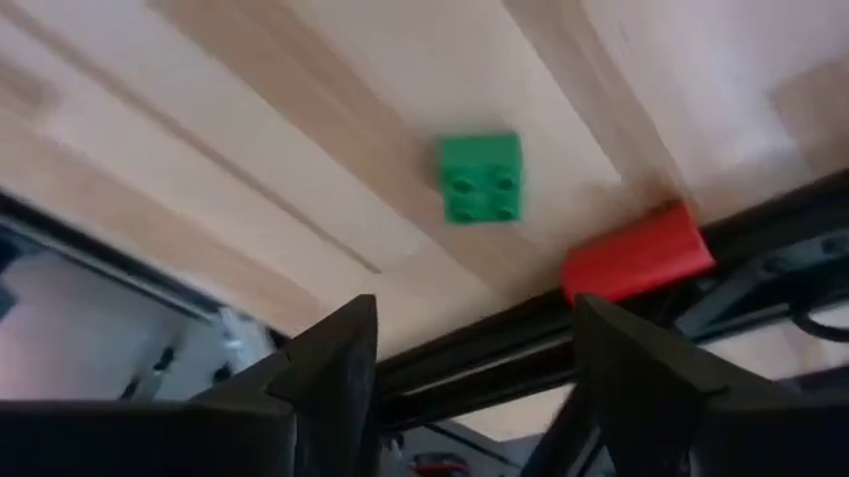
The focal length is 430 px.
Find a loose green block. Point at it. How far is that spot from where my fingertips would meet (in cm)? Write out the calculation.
Where the fingertips would meet: at (470, 315), depth ≈ 10.9 cm
Loose green block: at (480, 179), depth ≈ 17.2 cm
Forward = object depth - fingertip depth = 17.2 - 10.9 = 6.3 cm
Right of the fingertips ≈ 1.0 cm
Down from the fingertips ≈ -4.4 cm
Distance = √(forward² + right² + down²) = √(6.3² + 1.0² + (-4.4)²) = 7.7 cm
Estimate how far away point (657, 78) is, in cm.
15.5
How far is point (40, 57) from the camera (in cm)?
15.9
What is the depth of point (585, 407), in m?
0.199
